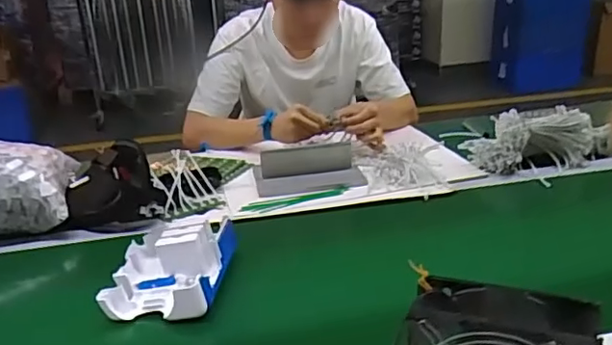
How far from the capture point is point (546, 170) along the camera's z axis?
40.49 inches

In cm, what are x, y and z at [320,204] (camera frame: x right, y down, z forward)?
(2.5, 5.5, 96.6)

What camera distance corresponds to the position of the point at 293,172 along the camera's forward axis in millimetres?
1041

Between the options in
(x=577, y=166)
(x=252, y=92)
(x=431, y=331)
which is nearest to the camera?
(x=431, y=331)

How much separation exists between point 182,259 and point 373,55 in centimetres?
78.3

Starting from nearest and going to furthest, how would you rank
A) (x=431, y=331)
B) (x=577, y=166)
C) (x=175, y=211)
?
(x=431, y=331) → (x=175, y=211) → (x=577, y=166)

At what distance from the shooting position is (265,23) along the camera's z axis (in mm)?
1278

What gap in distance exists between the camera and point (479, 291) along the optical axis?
1.593ft

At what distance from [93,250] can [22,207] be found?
5.59 inches

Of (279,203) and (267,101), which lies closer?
(279,203)

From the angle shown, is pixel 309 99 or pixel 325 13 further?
pixel 309 99

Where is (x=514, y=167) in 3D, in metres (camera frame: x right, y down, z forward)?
(0.374, -0.010, 1.024)

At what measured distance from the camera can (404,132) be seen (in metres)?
1.26

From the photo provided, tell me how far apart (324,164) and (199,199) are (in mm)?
237

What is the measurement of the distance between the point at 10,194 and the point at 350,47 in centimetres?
80.4

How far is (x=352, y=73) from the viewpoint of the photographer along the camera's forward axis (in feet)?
4.52

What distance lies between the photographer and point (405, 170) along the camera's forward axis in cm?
102.0

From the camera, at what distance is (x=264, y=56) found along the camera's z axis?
1.31 metres

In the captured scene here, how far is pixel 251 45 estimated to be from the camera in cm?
129.0

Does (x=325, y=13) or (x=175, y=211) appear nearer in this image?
(x=175, y=211)

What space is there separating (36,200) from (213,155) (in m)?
0.38

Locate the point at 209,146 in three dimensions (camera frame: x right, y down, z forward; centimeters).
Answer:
(-20.8, -5.5, 122.4)

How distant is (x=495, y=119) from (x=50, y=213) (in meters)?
0.78
